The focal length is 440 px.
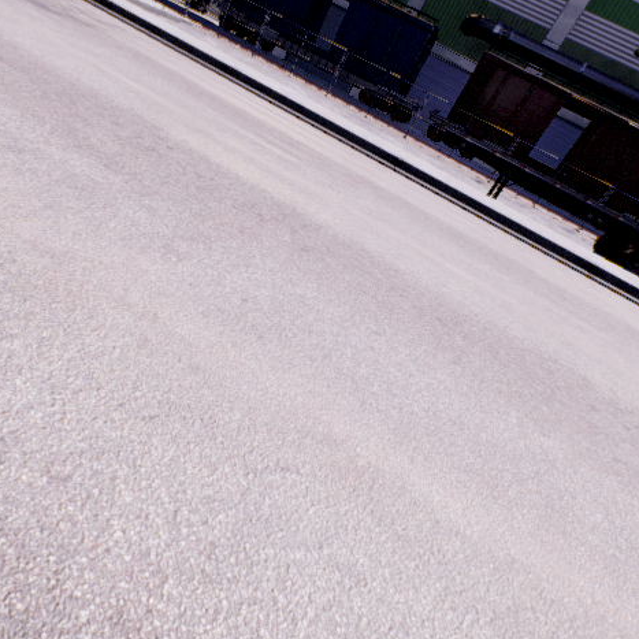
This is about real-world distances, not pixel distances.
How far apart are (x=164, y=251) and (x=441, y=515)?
6.68ft

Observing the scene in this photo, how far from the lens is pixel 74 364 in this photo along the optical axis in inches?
65.8

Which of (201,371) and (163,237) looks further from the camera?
(163,237)

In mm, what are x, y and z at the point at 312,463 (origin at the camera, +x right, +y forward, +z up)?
(-34, 1859, -580)

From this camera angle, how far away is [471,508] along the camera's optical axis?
210 cm

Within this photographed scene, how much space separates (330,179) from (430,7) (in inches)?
1010

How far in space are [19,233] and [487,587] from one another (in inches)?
103

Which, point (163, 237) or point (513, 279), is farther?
point (513, 279)

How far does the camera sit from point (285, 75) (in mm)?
19505

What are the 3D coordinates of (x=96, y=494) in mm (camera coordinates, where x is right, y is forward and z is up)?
(-678, 1350, -524)

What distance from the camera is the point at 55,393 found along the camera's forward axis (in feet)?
5.05

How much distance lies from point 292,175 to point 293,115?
5753 mm

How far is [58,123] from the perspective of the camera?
3433 millimetres

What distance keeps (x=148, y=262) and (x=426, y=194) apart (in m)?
7.99

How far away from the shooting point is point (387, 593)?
1.57 meters

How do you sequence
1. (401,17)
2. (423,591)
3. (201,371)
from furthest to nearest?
(401,17) → (201,371) → (423,591)

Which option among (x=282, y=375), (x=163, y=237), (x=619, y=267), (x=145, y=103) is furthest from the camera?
(x=619, y=267)

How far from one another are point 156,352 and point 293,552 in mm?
977

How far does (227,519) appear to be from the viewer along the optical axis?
1.49m

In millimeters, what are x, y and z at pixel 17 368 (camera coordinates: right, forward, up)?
(-1084, 1540, -172)

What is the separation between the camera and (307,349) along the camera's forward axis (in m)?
2.50

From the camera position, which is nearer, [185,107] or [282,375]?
[282,375]

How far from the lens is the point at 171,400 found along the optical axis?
1762mm
